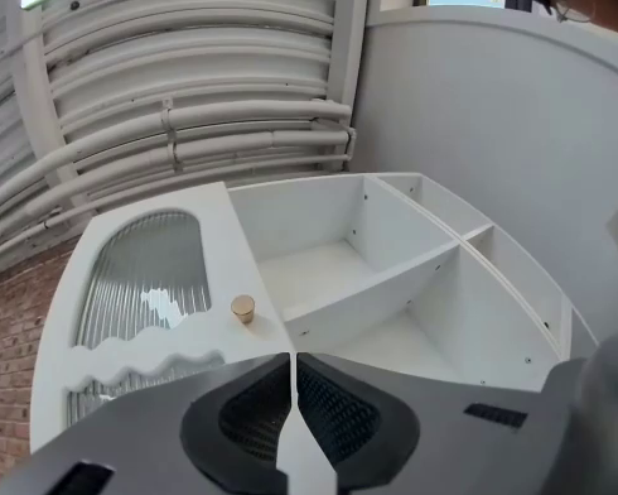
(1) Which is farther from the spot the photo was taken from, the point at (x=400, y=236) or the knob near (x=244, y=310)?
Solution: The point at (x=400, y=236).
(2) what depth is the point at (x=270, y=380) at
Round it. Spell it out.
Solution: Seven centimetres.
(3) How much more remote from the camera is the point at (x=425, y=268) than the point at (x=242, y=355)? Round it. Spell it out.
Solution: Eighteen centimetres.
